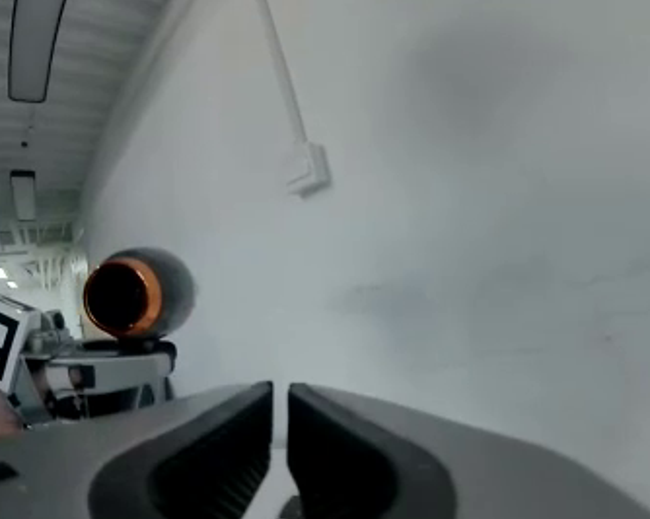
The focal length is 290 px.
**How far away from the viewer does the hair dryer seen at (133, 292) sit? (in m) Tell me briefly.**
Close to 0.195 m.

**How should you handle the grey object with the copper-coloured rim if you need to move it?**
Grip it gently but firmly around its smooth outer body, and keep it steady so it doesn't slip or fall.

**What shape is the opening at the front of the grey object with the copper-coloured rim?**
The opening is round.

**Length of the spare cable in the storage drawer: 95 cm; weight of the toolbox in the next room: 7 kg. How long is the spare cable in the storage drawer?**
95 cm

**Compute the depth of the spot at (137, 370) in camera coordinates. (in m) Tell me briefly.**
Somewhere near 0.199 m.

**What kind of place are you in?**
You are indoors, beside a plain white wall in a room with long ceiling lights.

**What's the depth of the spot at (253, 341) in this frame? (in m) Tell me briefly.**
Somewhere near 0.796 m.

